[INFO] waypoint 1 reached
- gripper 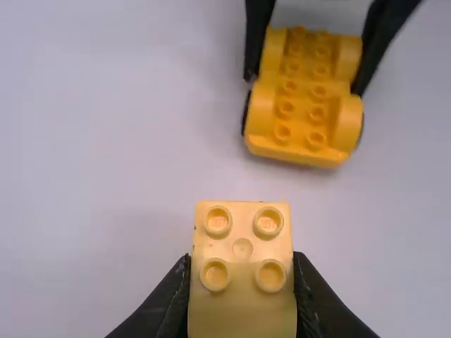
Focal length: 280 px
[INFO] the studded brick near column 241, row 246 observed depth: 8.8 cm
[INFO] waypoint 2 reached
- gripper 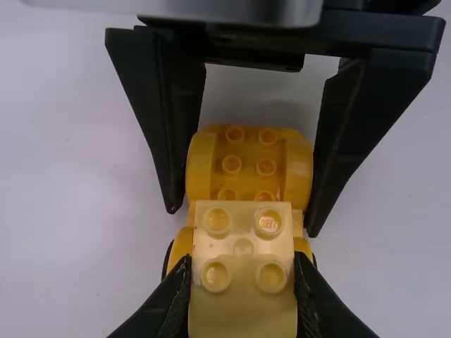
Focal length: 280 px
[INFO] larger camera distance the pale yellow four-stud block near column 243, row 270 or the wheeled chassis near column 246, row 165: the wheeled chassis
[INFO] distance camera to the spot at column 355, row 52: 8.9 cm
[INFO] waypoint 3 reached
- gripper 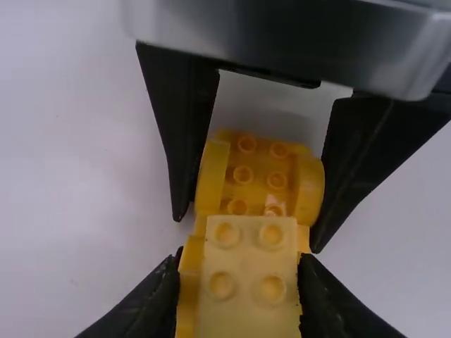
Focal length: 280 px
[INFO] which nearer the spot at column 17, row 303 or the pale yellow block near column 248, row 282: the pale yellow block near column 248, row 282
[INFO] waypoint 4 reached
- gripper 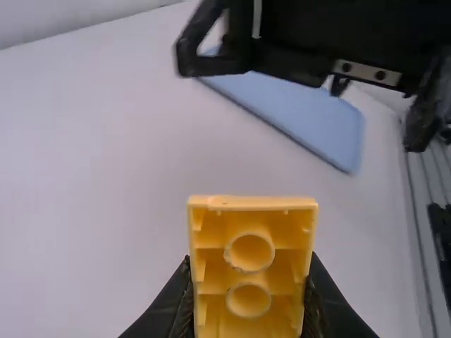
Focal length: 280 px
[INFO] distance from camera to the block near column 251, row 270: 7.2 cm
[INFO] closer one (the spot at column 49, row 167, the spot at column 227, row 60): the spot at column 227, row 60
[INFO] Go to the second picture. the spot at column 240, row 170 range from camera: 11.9 cm
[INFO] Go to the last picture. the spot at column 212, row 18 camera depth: 12.2 cm
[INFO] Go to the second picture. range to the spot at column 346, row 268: 13.1 cm
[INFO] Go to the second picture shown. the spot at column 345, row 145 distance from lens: 9.8 cm
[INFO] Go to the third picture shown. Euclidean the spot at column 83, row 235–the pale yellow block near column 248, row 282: 9.0 cm
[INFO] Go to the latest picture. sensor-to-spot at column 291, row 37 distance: 16.6 cm
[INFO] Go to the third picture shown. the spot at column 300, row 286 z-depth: 8.9 cm
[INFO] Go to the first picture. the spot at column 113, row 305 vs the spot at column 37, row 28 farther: the spot at column 37, row 28
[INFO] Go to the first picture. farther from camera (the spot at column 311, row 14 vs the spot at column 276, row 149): the spot at column 311, row 14
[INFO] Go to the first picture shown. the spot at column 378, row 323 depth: 12.2 cm
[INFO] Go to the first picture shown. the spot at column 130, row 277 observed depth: 12.7 cm
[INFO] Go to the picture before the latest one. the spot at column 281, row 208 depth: 12.4 cm
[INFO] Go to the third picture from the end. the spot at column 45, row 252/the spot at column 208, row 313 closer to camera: the spot at column 208, row 313
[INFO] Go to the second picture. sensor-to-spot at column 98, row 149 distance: 16.0 cm
